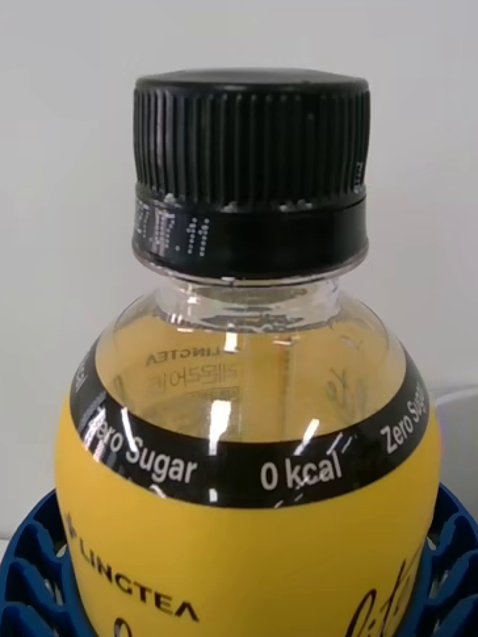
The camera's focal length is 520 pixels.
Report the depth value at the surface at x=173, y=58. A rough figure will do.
30 centimeters
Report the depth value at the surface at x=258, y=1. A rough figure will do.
27 centimeters
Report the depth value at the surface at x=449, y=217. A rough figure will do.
29 centimeters
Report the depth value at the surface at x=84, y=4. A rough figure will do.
30 centimeters
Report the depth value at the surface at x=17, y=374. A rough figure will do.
50 centimeters
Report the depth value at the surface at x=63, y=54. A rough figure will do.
32 centimeters
